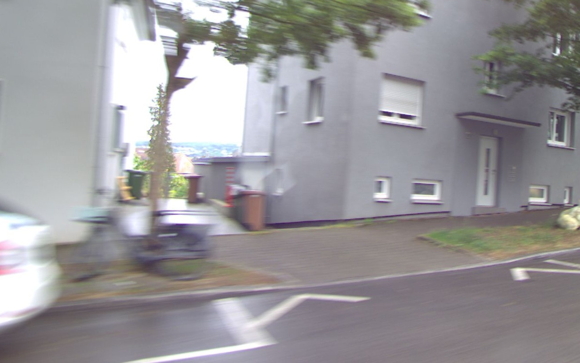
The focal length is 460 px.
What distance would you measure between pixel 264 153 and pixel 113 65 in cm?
532

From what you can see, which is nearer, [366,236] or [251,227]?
[366,236]

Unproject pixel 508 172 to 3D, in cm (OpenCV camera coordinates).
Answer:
(677, -26, 1373)

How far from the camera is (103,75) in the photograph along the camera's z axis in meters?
10.0

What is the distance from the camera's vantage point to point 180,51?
7.09 meters

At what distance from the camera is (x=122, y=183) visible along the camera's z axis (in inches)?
583

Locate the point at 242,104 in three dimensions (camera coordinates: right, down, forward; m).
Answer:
(-2.00, -3.18, 20.15)

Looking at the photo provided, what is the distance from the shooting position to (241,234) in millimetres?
10043

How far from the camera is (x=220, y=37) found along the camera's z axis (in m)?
7.01

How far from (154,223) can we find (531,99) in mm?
12465

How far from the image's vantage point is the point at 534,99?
14.2 metres

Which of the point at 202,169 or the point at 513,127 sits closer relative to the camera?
the point at 513,127

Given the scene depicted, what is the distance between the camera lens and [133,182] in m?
16.0

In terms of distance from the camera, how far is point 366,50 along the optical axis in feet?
31.1

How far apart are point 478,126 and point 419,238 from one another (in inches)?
216

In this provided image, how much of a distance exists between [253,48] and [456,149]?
20.9ft

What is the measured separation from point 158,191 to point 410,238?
4920 mm

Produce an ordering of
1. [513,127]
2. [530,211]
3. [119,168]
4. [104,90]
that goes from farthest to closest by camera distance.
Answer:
1. [119,168]
2. [513,127]
3. [530,211]
4. [104,90]

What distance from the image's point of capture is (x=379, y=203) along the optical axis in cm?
1178

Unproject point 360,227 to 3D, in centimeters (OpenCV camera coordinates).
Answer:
(164, 101, 1061)

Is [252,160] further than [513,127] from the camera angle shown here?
Yes

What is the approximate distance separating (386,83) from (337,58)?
1.44 m

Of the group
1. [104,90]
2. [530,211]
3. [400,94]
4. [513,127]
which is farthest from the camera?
[513,127]
